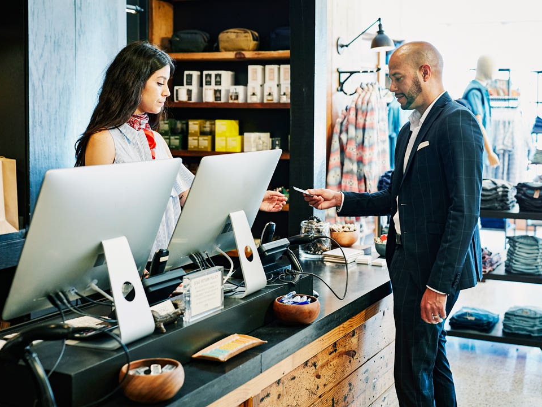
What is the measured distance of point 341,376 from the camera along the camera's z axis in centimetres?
231

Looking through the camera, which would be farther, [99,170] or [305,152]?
[305,152]

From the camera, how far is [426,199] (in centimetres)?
234

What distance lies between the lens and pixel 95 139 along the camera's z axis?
7.80 ft

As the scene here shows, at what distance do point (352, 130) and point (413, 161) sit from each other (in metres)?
3.10

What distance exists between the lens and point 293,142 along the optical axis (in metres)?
4.07

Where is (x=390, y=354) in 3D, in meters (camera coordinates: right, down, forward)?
(0.50, 0.63, 2.80)

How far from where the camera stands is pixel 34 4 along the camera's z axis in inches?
121

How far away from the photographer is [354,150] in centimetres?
543

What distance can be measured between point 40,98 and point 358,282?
1.74 meters

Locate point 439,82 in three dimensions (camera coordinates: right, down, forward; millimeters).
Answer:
(614, -441, 2459)

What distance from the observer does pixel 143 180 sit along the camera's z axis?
1.55 m

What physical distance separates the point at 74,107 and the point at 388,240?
69.8 inches

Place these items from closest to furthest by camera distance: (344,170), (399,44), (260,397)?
(260,397)
(344,170)
(399,44)

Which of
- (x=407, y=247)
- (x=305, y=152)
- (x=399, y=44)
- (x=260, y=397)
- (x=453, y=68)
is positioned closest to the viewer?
(x=260, y=397)

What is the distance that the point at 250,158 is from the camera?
6.44ft

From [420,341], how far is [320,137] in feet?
6.45

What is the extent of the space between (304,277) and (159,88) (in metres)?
0.86

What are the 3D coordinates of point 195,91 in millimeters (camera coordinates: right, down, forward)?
(-604, -894, 5376)

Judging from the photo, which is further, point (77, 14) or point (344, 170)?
point (344, 170)

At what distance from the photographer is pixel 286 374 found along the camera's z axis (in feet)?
6.25

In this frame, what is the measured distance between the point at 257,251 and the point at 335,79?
3.74 metres

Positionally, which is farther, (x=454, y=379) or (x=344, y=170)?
(x=344, y=170)
